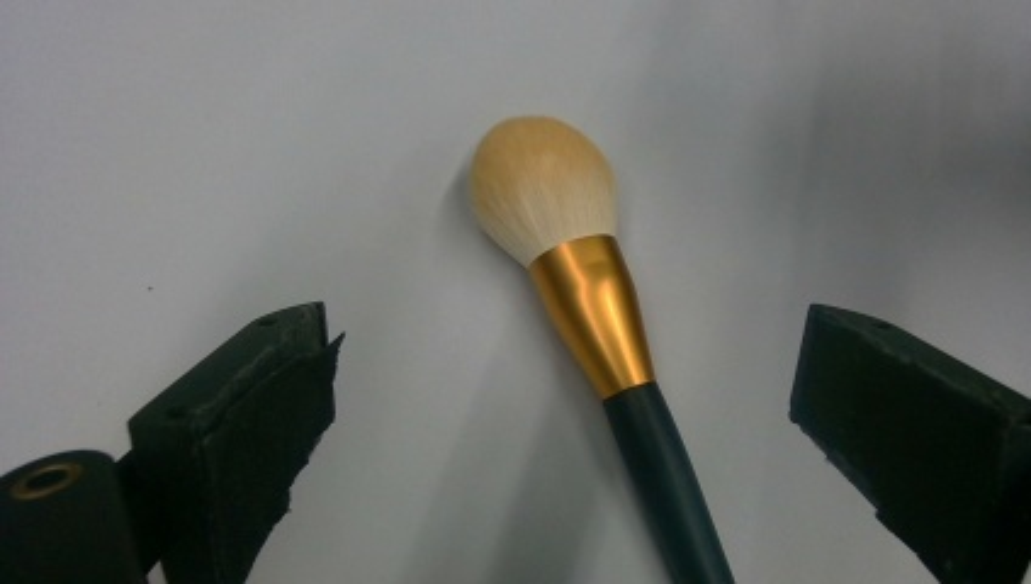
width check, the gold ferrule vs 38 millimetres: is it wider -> no
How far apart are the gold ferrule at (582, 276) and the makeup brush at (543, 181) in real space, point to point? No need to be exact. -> roughly 30 millimetres
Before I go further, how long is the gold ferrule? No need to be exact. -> roughly 44 millimetres
